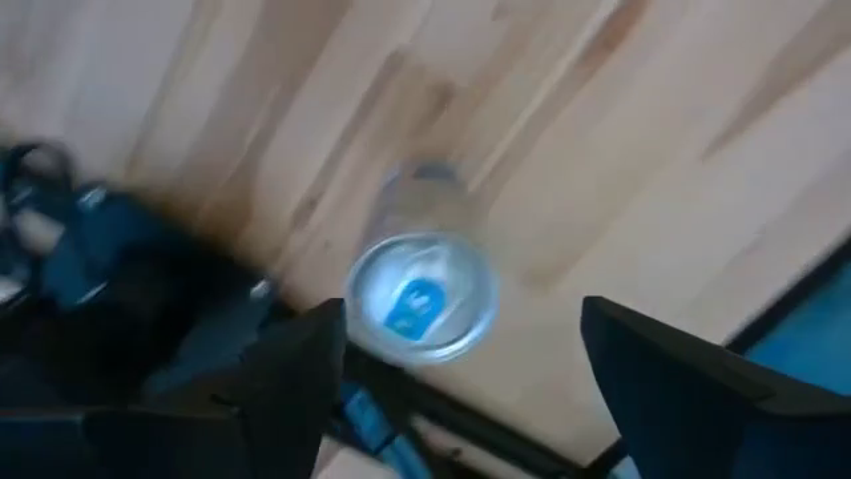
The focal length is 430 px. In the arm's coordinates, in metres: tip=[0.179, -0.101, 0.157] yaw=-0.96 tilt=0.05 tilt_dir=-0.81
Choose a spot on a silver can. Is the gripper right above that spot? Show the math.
Silver can: pixel (420, 285)
Going straight down, the gripper lands at: (453, 263)
Error right in the image ≈ -0.011 m
Error up in the image ≈ -0.008 m
Image right, in the arm's axes = (cos(yaw), sin(yaw)) = (cos(-0.96), sin(-0.96)) = (0.574, -0.819)
Image up, in the arm's axes = (-sin(yaw), cos(yaw)) = (0.819, 0.574)
Move = error right * image right + error up * image up = -0.011 * (0.574, -0.819) + (-0.008) * (0.819, 0.574) = (-0.013, 0.004) m
New position = tip + move = (0.179, -0.101) + (-0.013, 0.004) = (0.166, -0.097) m
Distance to move = sqrt((-0.013)^2 + 0.004^2) = 0.014 m
Lined up (within 0.02 m)? 0.014 < 0.02, so yes
